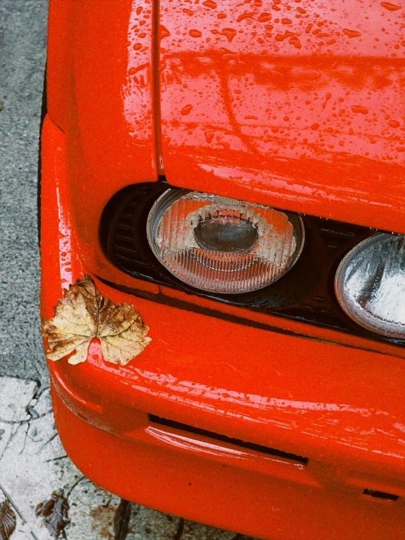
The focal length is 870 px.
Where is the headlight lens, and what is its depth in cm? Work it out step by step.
Pixel: (222, 240)
Edge pixels: (148, 227), (298, 253)
Apparent span = sqrt((298 - 148)^2 + (253 - 227)^2) = 152 px
Real span ≈ 14.0 cm
Distance from the camera = focal length * real span / apparent span = 870 * 14.0 / 152 = 80.1 cm
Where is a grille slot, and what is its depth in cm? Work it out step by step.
Pixel: (226, 439)
Edge pixels: (148, 416), (306, 461)
Apparent span = sqrt((306 - 148)^2 + (461 - 416)^2) = 164 px
Real span ≈ 16.5 cm
Distance from the camera = focal length * real span / apparent span = 870 * 16.5 / 164 = 87.5 cm
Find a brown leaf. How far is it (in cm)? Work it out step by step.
Pixel: (92, 324)
Edge pixels: (44, 318), (150, 337)
Apparent span = sqrt((150 - 44)^2 + (337 - 318)^2) = 108 px
Real span ≈ 10.4 cm
Distance from the camera = focal length * real span / apparent span = 870 * 10.4 / 108 = 83.8 cm
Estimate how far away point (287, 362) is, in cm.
80.3
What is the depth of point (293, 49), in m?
0.78
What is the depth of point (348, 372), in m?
0.80
